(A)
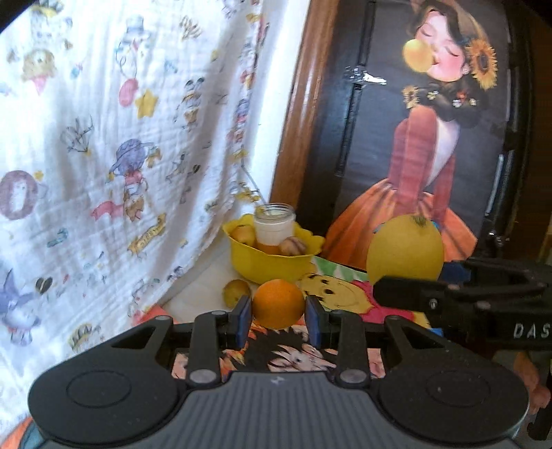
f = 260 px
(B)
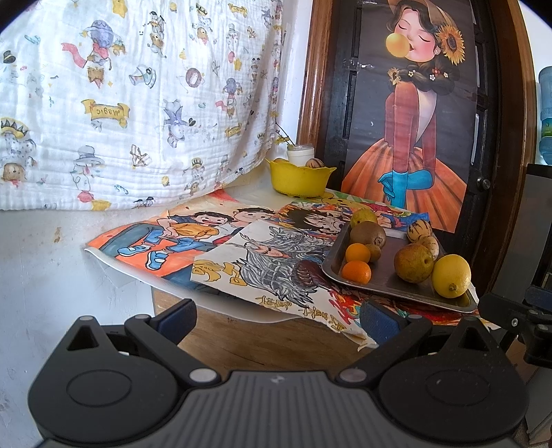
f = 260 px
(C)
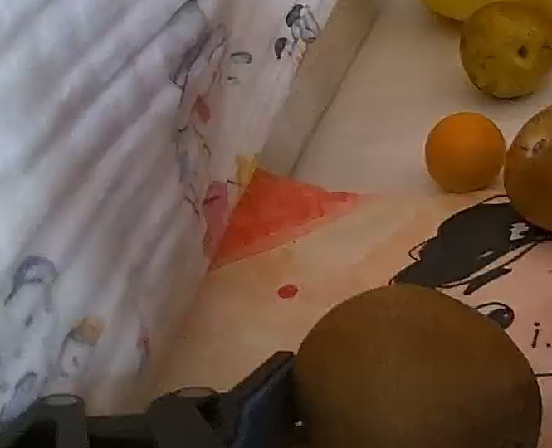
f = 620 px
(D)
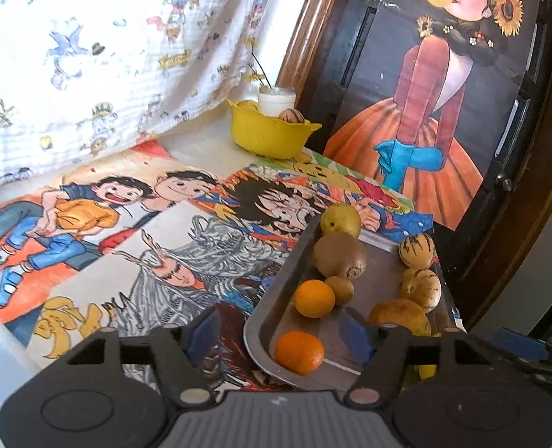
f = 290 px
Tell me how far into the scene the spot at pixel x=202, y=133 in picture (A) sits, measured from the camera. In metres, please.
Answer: around 0.356 m
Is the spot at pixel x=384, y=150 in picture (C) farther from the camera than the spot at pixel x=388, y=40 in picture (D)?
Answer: no
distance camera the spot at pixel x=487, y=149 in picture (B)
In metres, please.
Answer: around 0.830 m
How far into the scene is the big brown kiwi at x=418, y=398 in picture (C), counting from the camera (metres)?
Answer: around 0.111 m
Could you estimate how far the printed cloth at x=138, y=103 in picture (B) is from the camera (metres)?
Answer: around 0.260 m
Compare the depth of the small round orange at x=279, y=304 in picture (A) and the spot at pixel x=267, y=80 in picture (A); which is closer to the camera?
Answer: the small round orange at x=279, y=304 in picture (A)
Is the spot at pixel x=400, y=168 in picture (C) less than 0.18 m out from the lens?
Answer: no
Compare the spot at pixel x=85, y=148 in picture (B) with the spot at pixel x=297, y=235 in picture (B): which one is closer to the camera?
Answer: the spot at pixel x=85, y=148 in picture (B)
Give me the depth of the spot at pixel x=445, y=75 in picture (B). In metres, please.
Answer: around 0.783 m
